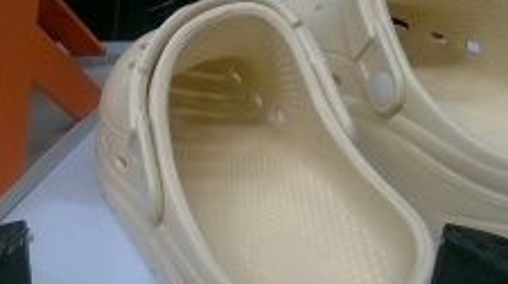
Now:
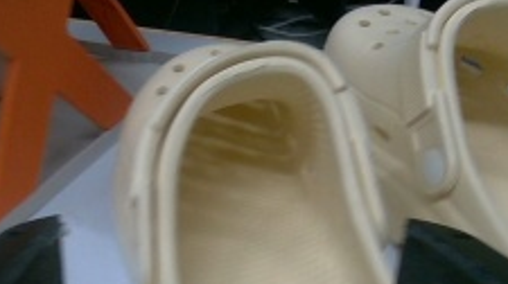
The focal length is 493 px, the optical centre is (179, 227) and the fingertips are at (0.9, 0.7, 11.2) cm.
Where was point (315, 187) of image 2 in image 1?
[284, 125]
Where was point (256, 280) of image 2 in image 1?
[247, 203]
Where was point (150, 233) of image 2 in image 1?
[152, 159]
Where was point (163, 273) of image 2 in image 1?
[170, 189]
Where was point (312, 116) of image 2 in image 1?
[275, 54]
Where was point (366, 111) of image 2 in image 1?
[321, 46]
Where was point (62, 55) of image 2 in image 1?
[34, 43]
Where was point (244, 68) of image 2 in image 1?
[211, 15]
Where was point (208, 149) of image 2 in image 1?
[181, 118]
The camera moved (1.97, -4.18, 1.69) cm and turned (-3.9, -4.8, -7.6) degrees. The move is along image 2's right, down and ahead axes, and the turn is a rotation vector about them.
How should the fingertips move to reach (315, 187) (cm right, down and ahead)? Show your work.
In image 1: (284, 125)
Lens distortion: small
Without the rotation = (284, 125) rotated by (3.9, 4.8, 7.6) degrees = (345, 105)
Shift in y = 105 - 187 = -82 px
Pixels from centre = 105 - 227 = -122 px
Depth = (focal length × move down - pixels from centre × move ahead) / shift = (493 × (-4.18) - (-122) × 1.69) / (-82) = (-2060.74 - (-206.18)) / (-82) = -1854.56 / (-82) = 22.6 cm
Right of the camera = (x - centre x) × depth / focal length = (315 - 179) × 22.6 / 493 = 6.2 cm
Down from the camera = (y - centre y) × depth / focal length = (187 - 227) × 22.6 / 493 = -1.8 cm
Offset = (right, down, depth) - fingertips = (6.2, -1.8, 22.6) - (0.9, 0.7, 11.2) = (5.3, -2.5, 11.4) cm
Between the fingers? no
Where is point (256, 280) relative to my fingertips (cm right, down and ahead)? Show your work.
In image 1: (247, 203)
Lens distortion: small
Without the rotation = (247, 203) rotated by (3.9, 4.8, 7.6) degrees = (295, 181)
Shift in y = 181 - 280 = -99 px
Pixels from centre = 181 - 227 = -46 px
Depth = (focal length × move down - pixels from centre × move ahead) / shift = (493 × (-4.18) - (-46) × 1.69) / (-99) = (-2060.74 - (-77.74)) / (-99) = -1983 / (-99) = 20.0 cm
Right of the camera = (x - centre x) × depth / focal length = (256 - 179) × 20.0 / 493 = 3.1 cm
Down from the camera = (y - centre y) × depth / focal length = (280 - 227) × 20.0 / 493 = 2.2 cm
Offset = (right, down, depth) - fingertips = (3.1, 2.2, 20.0) - (0.9, 0.7, 11.2) = (2.2, 1.5, 8.8) cm
Between the fingers? no
